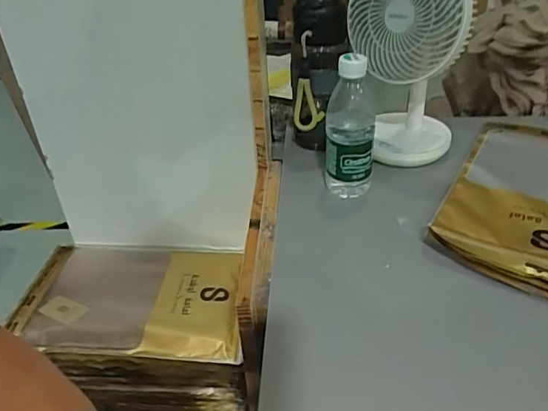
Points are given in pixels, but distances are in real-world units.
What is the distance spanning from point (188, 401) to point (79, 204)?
36.6 centimetres

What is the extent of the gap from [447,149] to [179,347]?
18.35 inches

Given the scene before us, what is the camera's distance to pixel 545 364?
1.457 ft

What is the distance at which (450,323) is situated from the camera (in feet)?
1.56

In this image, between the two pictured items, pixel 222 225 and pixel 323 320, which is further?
pixel 222 225

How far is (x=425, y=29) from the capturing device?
1.996ft

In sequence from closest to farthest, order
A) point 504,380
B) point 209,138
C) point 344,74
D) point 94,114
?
1. point 504,380
2. point 344,74
3. point 209,138
4. point 94,114

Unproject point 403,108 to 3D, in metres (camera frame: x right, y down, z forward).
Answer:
(0.198, -0.149, 0.750)

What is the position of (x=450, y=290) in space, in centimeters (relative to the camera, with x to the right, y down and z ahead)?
(18.0, 8.7, 49.9)

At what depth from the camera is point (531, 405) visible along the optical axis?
426mm

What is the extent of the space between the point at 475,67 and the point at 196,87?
0.65 meters

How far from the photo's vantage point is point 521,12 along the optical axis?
90.8 centimetres

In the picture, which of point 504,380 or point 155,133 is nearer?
point 504,380

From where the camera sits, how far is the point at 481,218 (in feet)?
1.85

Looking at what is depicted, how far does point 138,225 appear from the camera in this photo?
849mm

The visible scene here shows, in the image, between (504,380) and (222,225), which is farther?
(222,225)

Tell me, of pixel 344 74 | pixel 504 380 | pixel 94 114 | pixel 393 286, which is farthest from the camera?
pixel 94 114

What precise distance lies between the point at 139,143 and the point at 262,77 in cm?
24.1

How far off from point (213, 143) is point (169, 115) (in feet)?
0.24

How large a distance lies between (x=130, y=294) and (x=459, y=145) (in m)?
0.54

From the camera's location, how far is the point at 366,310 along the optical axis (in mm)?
486

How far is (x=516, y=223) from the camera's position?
0.57 m

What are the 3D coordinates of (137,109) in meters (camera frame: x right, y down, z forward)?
(-0.199, -0.141, 0.731)
